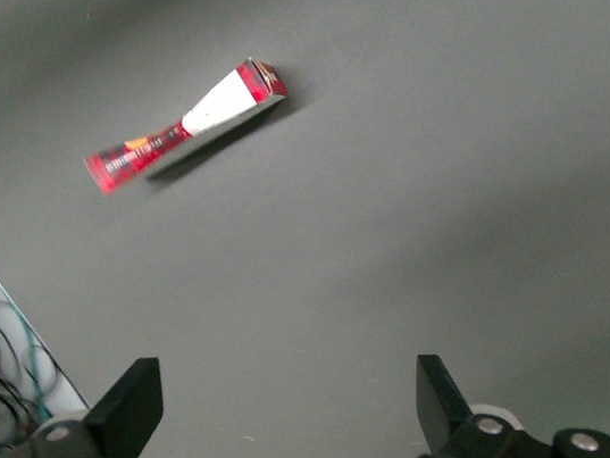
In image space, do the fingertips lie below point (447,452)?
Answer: No.
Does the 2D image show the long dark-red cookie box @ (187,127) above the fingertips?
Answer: Yes.
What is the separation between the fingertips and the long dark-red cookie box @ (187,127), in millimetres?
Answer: Around 331 mm, I'd say.
